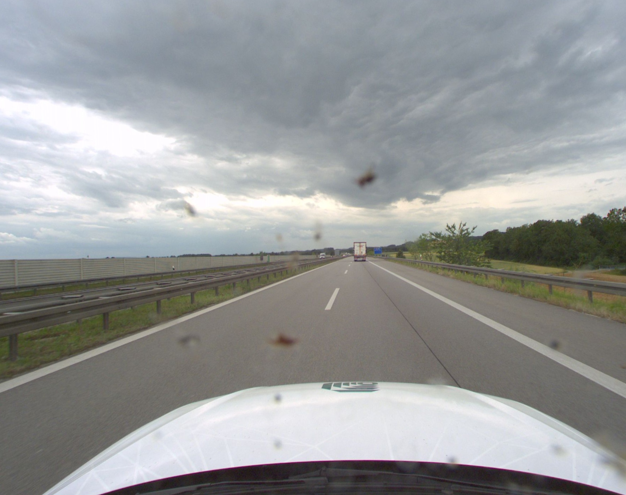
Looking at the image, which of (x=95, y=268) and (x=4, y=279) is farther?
(x=95, y=268)

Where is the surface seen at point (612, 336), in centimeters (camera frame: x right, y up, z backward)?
(523, -153, -546)

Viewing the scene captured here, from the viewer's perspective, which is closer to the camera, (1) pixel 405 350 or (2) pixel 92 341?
(1) pixel 405 350

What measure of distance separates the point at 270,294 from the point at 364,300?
4112 millimetres

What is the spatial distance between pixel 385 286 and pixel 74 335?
38.1 ft

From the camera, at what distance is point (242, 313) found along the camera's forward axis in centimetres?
925

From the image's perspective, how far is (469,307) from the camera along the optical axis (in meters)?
9.05

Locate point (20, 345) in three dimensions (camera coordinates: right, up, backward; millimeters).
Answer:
(-5104, -1704, -6555)

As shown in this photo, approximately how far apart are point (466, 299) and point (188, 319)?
8171 mm

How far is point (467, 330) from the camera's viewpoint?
6.37m

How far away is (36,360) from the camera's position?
547 centimetres

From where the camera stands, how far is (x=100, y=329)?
25.3 ft

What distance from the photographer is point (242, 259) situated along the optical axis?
66478 millimetres

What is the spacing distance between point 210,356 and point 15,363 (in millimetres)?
2684

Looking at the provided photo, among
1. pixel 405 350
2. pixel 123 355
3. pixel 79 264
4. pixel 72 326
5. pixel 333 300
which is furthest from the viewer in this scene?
pixel 79 264

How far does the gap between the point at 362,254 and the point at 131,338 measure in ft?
210

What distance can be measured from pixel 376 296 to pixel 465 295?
316cm

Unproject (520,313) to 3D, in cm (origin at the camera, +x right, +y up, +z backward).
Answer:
(514, -160, -794)

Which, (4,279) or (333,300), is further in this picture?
(4,279)

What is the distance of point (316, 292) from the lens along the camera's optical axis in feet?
45.5

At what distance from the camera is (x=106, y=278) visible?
90.3ft

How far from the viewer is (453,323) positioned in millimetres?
7042

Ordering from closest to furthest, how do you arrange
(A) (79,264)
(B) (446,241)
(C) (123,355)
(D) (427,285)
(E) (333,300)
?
(C) (123,355) < (E) (333,300) < (D) (427,285) < (A) (79,264) < (B) (446,241)
